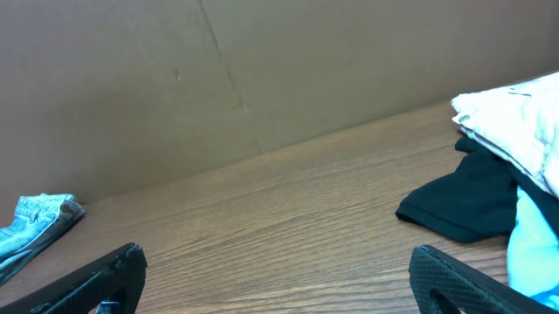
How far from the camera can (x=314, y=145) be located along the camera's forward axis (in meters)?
0.61

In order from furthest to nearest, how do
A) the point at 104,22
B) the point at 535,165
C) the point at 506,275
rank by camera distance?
the point at 104,22 → the point at 535,165 → the point at 506,275

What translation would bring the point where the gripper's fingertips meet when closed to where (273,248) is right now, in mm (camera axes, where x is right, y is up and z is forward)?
(-4, -87, 277)

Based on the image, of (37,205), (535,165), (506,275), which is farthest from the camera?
(37,205)

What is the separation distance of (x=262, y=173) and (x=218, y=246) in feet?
0.64

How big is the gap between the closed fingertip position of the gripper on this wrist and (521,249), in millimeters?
261

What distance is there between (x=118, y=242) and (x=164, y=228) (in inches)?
3.83

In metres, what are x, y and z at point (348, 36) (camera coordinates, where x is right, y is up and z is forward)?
(0.136, 0.227, 0.535)

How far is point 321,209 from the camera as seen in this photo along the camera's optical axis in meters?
0.41

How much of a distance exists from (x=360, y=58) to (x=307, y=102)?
0.13 metres

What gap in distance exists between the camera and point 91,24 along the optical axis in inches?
20.80

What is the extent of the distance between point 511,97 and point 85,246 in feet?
2.58

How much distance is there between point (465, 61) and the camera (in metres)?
0.56

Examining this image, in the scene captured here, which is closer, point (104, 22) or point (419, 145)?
point (419, 145)

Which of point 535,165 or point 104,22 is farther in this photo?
point 104,22

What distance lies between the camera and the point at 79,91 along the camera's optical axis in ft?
1.94

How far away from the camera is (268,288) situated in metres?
0.32

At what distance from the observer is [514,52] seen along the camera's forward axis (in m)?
0.55

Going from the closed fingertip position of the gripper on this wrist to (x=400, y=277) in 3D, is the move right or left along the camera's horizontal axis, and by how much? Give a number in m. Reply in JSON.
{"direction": "right", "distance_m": 0.121}

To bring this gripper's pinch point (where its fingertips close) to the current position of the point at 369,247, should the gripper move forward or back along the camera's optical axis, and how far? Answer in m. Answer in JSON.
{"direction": "forward", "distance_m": 0.227}

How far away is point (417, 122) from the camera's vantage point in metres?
0.54

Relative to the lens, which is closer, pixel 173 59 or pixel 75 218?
pixel 173 59

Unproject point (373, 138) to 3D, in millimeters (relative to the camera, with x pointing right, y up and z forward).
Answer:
(186, 34, 547)

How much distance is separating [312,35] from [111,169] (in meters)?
0.56

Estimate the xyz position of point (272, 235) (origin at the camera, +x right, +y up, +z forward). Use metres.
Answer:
(-0.006, -0.111, 0.393)

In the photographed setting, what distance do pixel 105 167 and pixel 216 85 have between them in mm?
358

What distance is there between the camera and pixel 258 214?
1.484 ft
